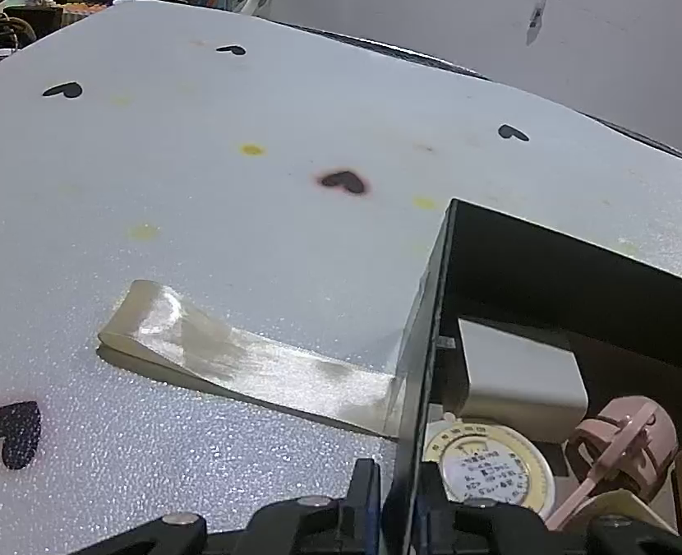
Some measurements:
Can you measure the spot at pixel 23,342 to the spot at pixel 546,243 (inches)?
I'd say 8.4 in.
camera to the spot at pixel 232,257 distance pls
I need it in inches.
Somewhere near 11.4 in.
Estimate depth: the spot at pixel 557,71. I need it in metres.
Looks like 1.212 m.
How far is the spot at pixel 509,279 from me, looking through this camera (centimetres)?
24.7 cm.
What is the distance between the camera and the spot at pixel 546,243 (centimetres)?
Close to 23.6 cm.
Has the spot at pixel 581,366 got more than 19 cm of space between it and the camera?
yes
